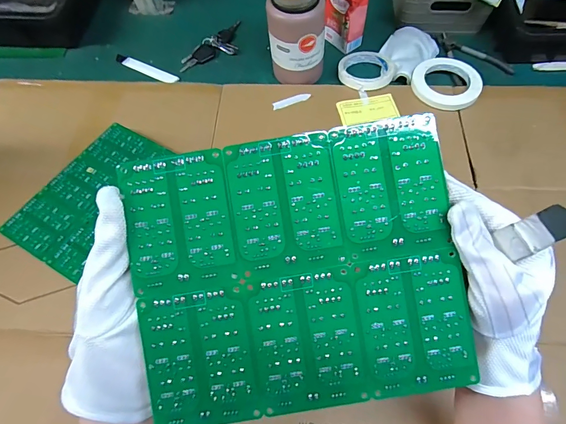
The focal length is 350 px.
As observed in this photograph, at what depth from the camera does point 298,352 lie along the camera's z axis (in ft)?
0.746

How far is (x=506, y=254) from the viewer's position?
20.5 centimetres

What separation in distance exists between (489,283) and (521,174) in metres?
0.367

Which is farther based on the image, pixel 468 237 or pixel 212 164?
pixel 212 164

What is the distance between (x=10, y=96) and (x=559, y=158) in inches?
34.12

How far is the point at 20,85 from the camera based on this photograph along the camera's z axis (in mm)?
615

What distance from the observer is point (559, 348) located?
0.406 m

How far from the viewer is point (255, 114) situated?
1.852ft

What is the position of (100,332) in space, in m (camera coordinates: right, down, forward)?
(-0.114, 0.076, 0.232)

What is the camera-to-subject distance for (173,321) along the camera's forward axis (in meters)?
0.233

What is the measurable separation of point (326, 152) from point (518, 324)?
0.526ft

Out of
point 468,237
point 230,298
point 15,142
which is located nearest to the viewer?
point 468,237

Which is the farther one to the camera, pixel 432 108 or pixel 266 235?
pixel 432 108

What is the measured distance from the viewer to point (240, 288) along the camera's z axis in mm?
229

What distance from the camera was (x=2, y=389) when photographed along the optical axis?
0.492 metres

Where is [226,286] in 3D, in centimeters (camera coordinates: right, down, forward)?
(-3.6, 4.8, 23.1)

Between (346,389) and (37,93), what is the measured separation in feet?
2.147

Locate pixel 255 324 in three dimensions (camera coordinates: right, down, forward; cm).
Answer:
(-1.7, 7.2, 22.9)

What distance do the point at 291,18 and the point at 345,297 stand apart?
0.448 meters

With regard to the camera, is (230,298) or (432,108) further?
(432,108)

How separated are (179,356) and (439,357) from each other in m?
0.166

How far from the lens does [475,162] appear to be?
0.503 meters

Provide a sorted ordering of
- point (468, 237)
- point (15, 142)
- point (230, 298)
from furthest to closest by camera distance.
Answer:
point (15, 142), point (230, 298), point (468, 237)
